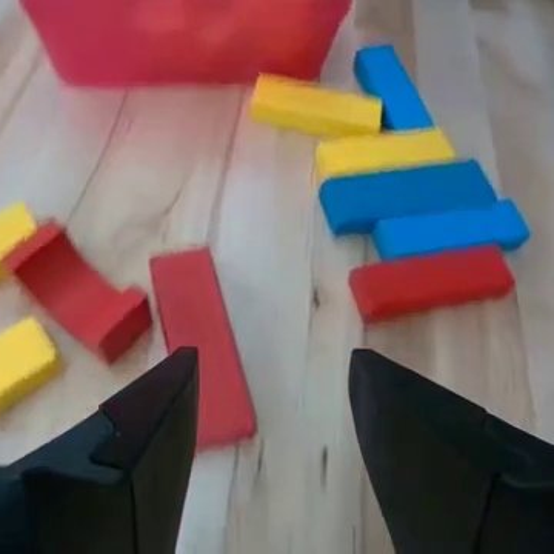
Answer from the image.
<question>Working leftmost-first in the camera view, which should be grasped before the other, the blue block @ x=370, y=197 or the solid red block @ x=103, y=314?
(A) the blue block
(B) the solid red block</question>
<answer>(B) the solid red block</answer>
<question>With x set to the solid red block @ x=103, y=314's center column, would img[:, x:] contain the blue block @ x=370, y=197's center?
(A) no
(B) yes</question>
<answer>(B) yes</answer>
